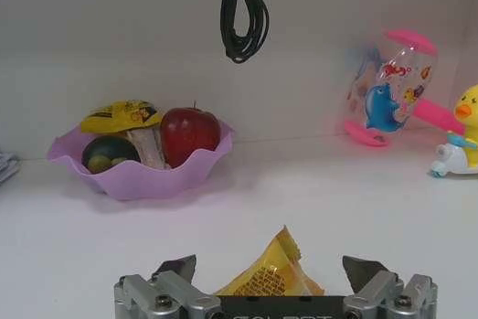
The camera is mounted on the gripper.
Please identify which of the yellow snack packet at (x=123, y=115) and the pink dish at (x=132, y=180) is nearest the camera. Answer in a sentence.
=> Of the two, the yellow snack packet at (x=123, y=115) and the pink dish at (x=132, y=180), the one nearest the camera is the pink dish.
Can u tell how long the yellow snack packet at (x=123, y=115) is
In cm, please. Answer in a sentence.
=> At full length, the yellow snack packet at (x=123, y=115) measures close to 8.6 cm.
